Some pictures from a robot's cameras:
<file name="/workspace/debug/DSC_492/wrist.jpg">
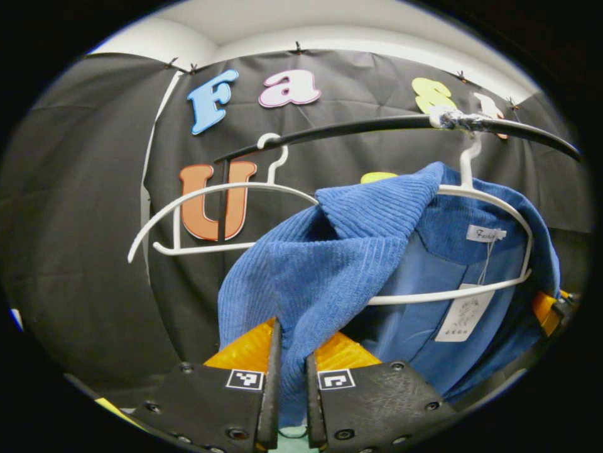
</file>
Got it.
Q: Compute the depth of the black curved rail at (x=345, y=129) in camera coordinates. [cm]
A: 19.0 cm
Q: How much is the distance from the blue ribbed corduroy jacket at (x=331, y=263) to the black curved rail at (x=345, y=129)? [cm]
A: 16.8 cm
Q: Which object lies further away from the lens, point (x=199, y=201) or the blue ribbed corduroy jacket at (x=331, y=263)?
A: point (x=199, y=201)
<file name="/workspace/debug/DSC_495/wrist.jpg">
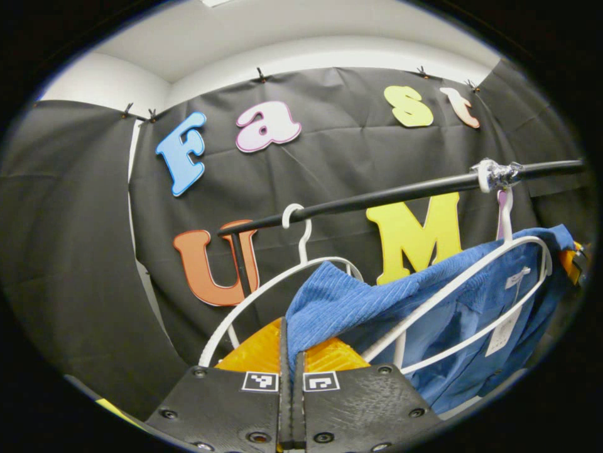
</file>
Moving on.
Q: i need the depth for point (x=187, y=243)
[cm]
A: 55.0 cm
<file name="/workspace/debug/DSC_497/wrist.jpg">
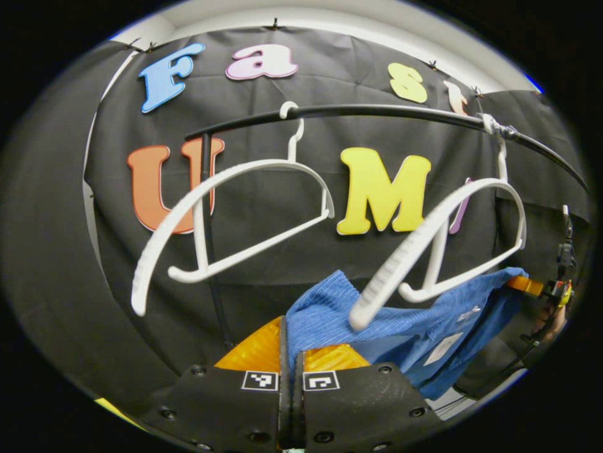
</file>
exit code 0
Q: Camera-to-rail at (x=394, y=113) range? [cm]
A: 15.7 cm
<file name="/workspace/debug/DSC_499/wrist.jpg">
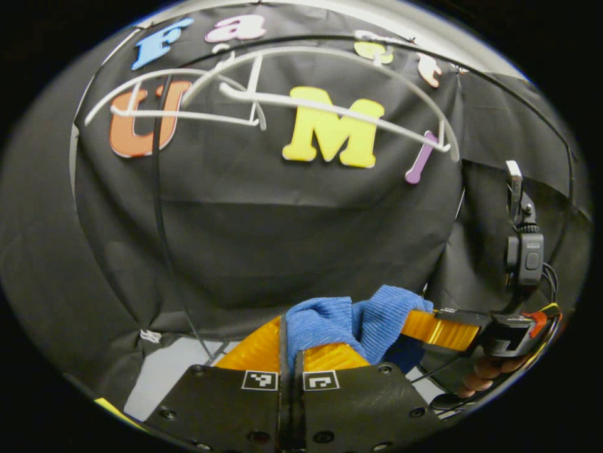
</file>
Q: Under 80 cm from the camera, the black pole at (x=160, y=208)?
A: yes
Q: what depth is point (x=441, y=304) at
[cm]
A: 78.9 cm
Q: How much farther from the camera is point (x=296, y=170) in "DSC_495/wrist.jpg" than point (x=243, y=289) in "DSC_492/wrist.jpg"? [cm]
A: 41.4 cm
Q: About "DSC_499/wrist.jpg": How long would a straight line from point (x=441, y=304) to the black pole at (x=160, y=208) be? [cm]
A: 124.6 cm
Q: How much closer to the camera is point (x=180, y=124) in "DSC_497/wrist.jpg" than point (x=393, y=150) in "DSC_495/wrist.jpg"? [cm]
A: 12.7 cm
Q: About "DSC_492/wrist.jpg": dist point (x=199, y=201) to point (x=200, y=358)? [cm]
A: 85.9 cm
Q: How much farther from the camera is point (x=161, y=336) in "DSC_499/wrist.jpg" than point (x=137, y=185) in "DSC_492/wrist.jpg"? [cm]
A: 19.7 cm
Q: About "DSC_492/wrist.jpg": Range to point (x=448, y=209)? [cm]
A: 13.3 cm
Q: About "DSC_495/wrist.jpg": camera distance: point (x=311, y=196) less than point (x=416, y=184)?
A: no
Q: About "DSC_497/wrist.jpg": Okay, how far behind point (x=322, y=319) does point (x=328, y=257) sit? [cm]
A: 44.9 cm
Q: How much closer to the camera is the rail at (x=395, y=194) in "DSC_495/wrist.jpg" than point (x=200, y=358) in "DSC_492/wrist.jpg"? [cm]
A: 51.5 cm
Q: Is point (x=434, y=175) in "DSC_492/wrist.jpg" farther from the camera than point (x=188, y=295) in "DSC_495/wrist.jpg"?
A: no
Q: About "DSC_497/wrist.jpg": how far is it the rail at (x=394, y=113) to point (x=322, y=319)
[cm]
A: 21.7 cm
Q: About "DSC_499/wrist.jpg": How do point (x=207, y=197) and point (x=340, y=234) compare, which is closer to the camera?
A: point (x=207, y=197)
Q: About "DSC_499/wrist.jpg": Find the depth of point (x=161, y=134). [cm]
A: 40.7 cm
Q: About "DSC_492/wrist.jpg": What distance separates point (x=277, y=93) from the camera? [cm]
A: 53.5 cm
